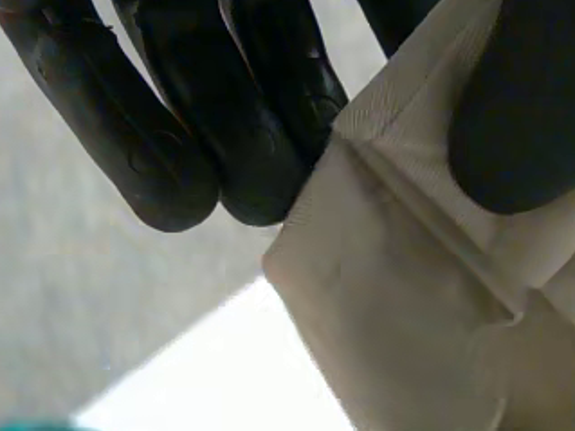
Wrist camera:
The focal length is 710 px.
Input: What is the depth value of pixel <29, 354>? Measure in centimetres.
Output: 64.7 centimetres
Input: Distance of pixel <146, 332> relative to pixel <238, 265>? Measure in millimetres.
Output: 108 millimetres
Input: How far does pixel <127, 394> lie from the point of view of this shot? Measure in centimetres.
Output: 64.2 centimetres
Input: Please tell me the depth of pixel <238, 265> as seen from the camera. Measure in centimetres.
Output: 70.5 centimetres
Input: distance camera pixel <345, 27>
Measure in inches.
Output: 27.8 inches
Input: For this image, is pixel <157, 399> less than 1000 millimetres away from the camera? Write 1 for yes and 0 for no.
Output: 1
